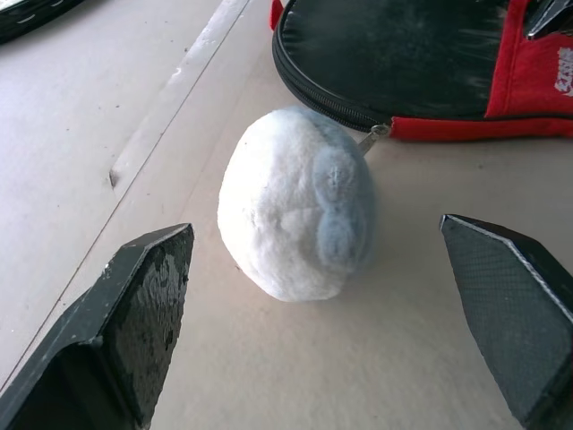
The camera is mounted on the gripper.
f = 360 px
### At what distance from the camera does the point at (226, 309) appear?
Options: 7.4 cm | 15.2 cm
15.2 cm

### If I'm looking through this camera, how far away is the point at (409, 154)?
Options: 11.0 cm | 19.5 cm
19.5 cm

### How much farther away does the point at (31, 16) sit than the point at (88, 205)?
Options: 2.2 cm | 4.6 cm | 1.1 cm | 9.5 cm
9.5 cm

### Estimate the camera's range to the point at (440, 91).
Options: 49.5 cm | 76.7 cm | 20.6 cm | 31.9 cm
20.6 cm

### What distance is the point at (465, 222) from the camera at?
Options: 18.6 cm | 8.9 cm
8.9 cm

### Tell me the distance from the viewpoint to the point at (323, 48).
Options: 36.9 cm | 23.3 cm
23.3 cm

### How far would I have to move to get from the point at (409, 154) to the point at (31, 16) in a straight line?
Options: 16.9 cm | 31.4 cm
31.4 cm

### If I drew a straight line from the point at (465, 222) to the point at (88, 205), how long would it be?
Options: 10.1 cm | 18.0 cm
18.0 cm

